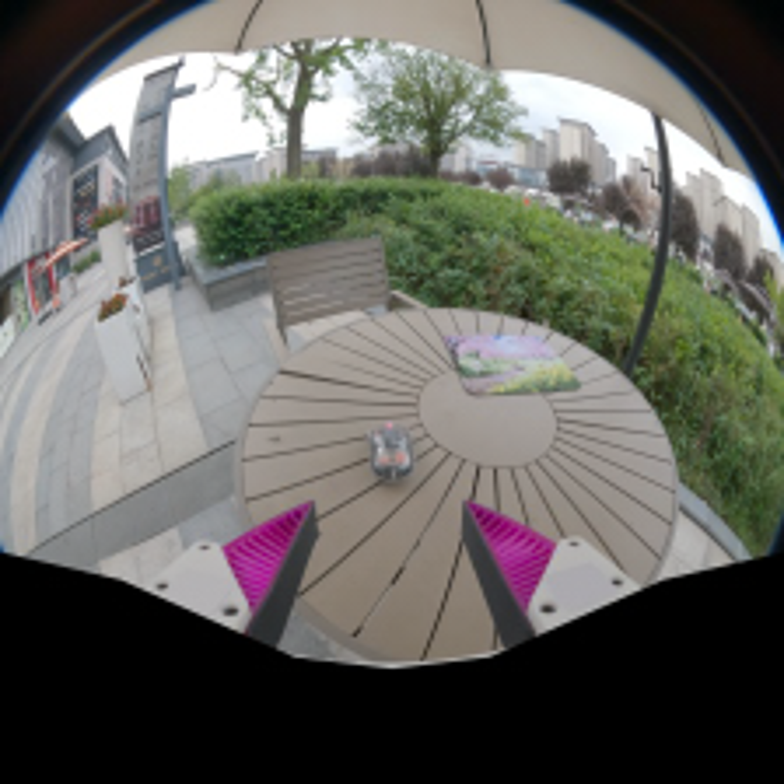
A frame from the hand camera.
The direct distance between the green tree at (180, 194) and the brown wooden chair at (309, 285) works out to 518 centimeters.
